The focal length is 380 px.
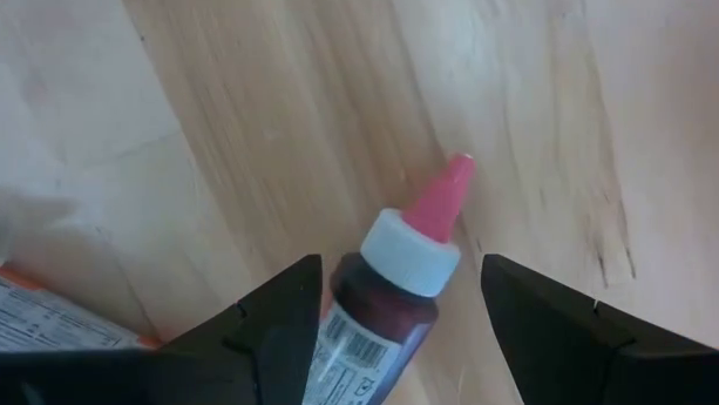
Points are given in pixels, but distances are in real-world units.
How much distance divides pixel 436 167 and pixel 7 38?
0.14 meters

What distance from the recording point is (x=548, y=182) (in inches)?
4.87

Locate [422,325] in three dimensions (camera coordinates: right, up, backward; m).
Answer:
(0.017, -0.033, -0.103)

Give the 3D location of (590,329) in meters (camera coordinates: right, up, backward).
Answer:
(0.039, -0.021, -0.063)

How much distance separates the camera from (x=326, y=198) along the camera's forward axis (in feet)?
0.42

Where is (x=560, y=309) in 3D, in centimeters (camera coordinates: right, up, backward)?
(3.8, -2.0, -7.0)

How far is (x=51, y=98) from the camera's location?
0.397 feet

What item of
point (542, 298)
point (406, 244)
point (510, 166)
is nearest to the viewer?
point (542, 298)

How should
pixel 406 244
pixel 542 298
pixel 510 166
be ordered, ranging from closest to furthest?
pixel 542 298 < pixel 406 244 < pixel 510 166

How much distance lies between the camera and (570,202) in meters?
0.12

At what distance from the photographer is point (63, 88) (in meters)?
0.12

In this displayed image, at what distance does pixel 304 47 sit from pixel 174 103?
0.04 m

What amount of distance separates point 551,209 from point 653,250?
1.57 inches

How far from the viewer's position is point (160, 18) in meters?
0.11

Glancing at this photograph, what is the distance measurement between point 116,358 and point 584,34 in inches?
5.30

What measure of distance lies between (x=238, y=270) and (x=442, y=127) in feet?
0.28

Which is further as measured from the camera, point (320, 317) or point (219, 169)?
point (219, 169)

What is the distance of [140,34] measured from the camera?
0.12 m

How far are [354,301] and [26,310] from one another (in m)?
0.10

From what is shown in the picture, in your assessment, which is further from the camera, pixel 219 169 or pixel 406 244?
pixel 219 169

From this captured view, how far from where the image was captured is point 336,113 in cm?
12.0

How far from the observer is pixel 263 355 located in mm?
63
